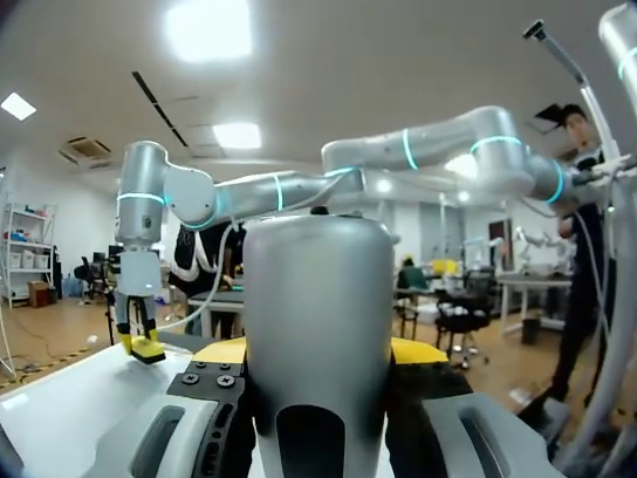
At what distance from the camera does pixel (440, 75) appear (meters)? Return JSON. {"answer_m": 1.752}
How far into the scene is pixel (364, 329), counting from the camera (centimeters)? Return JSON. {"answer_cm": 6.9}
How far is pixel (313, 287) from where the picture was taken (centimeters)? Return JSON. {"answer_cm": 6.7}
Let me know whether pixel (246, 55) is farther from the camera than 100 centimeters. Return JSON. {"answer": true}
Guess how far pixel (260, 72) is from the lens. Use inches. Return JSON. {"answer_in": 73.3}
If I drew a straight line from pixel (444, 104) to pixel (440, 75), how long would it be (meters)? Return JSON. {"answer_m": 0.502}
